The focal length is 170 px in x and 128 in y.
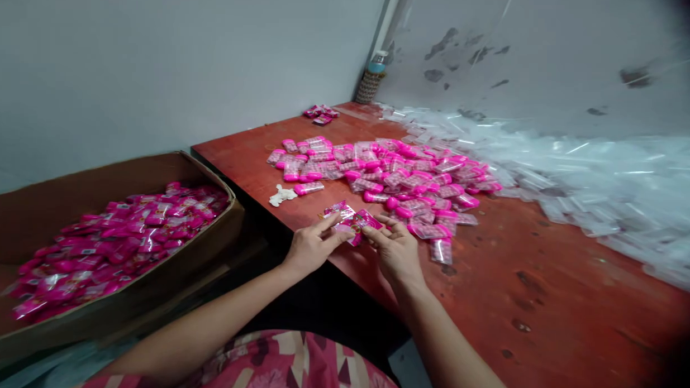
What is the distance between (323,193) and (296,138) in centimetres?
31.9

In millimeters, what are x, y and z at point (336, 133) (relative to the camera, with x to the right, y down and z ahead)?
(-38, -298, 644)

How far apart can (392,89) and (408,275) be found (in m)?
1.01

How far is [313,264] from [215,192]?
492mm

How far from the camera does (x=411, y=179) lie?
17.42 inches

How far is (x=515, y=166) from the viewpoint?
62.6 cm

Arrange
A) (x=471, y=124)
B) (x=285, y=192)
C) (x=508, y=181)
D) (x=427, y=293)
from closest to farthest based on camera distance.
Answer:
1. (x=427, y=293)
2. (x=285, y=192)
3. (x=508, y=181)
4. (x=471, y=124)

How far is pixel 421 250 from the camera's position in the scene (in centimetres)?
38.3

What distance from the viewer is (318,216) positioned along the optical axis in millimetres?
382

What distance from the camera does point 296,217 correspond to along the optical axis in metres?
0.37

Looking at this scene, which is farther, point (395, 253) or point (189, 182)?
point (189, 182)

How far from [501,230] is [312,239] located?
468mm

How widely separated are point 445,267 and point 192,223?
0.59 meters

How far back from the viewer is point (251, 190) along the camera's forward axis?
0.39m

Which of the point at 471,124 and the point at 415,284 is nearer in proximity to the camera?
the point at 415,284

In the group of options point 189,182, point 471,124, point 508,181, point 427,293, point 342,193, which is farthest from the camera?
point 471,124

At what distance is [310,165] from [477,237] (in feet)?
1.47

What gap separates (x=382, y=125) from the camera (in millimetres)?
758

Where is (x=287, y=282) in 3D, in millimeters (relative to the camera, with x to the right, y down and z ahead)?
(-78, 158, 227)

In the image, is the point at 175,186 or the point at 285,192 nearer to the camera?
the point at 285,192

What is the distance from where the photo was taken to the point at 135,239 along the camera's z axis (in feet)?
1.13

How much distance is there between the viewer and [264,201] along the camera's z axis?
1.232 ft

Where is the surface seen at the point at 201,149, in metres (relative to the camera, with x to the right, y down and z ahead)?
(-0.431, -0.178, 0.455)
